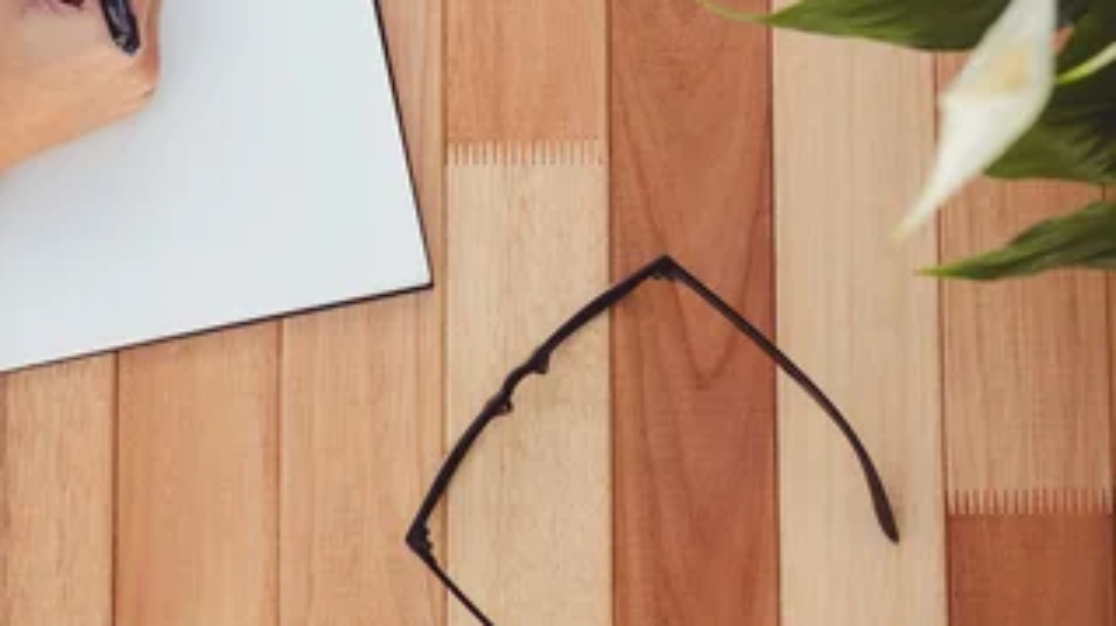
How much is the width of the eyeglasses at column 540, row 372 (centimeters)? Roughly is fine. Just the number.
Answer:
15
please estimate depth for the eyeglasses at column 540, row 372
Use centimeters. Roughly is fine. Just the number.
Answer:
110
